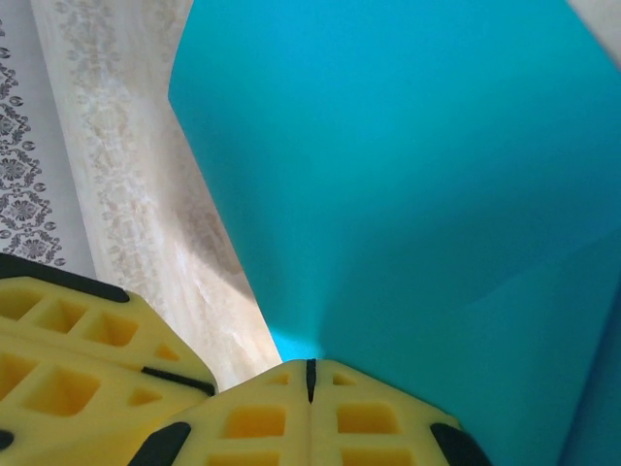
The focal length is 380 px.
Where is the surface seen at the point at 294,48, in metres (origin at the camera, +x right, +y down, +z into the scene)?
(-0.003, -0.038, 0.077)

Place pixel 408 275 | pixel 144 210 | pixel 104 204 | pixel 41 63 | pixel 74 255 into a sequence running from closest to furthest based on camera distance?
pixel 408 275 → pixel 144 210 → pixel 104 204 → pixel 41 63 → pixel 74 255

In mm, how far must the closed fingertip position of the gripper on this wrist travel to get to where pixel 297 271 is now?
27

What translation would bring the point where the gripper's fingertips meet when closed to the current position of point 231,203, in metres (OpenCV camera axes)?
(-0.025, -0.046, 0.024)

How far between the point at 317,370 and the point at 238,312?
6.0cm

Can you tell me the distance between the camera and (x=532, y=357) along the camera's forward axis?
0.167ft

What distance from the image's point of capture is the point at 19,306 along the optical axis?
92mm

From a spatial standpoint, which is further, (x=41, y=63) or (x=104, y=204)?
(x=41, y=63)

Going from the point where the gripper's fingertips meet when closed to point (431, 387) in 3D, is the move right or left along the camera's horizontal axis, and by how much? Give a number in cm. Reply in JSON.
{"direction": "right", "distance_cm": 2.1}

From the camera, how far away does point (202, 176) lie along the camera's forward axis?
0.13 metres

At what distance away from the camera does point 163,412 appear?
0.08 metres

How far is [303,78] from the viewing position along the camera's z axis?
76mm

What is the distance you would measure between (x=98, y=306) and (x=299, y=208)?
0.06m

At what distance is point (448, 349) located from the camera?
2.46 inches

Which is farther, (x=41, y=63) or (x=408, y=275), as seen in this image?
(x=41, y=63)

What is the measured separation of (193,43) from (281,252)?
64mm

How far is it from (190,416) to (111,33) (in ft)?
0.67

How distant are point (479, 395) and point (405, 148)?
0.04m

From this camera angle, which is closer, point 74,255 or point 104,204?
point 104,204

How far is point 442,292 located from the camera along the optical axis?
2.41 inches

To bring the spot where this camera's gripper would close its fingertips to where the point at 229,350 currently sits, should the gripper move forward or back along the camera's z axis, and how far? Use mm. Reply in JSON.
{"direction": "forward", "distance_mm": 61}

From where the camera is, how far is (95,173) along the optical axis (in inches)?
13.80

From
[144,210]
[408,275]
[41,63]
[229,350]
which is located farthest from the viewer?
[41,63]

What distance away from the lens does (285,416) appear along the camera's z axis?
67mm

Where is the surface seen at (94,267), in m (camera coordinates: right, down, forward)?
(-0.350, 0.049, 0.613)

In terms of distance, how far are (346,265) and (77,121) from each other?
1.307 ft

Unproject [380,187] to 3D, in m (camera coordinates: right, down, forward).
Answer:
(0.012, -0.009, 0.067)
